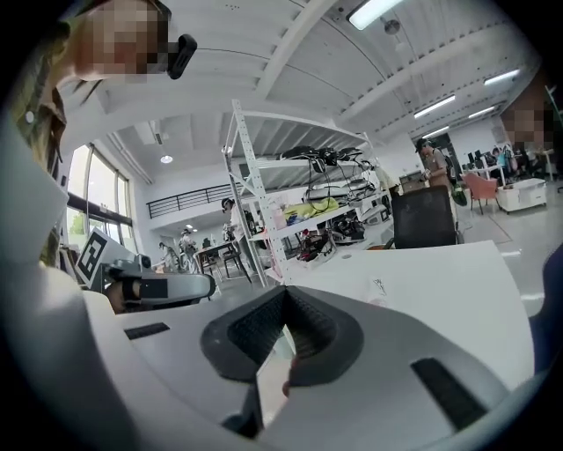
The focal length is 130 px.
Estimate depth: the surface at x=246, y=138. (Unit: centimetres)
about 71.7 centimetres

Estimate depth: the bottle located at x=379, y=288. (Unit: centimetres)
about 30.6 centimetres

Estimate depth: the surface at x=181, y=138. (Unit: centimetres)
about 391.7 centimetres

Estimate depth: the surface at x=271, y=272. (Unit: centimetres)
about 115.0 centimetres

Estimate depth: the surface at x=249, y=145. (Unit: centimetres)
about 72.0 centimetres

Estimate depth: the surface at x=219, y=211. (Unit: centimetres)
about 616.8 centimetres

